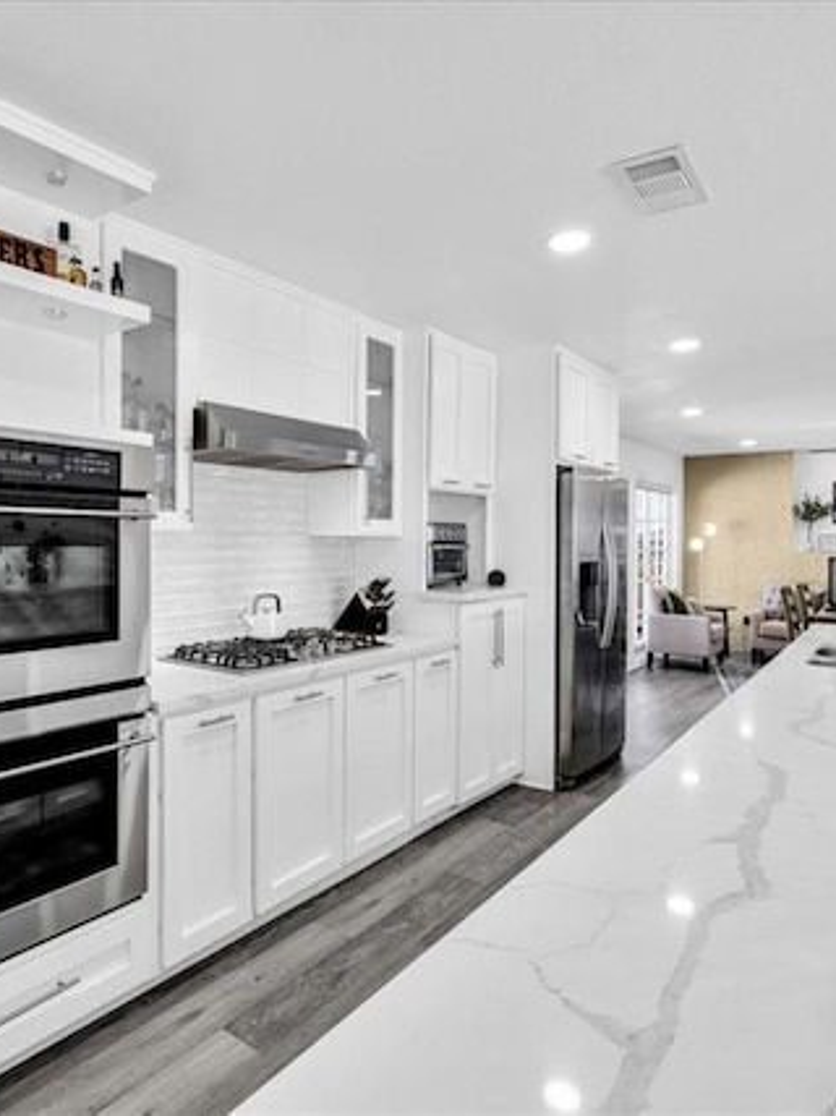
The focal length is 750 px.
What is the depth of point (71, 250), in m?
2.27
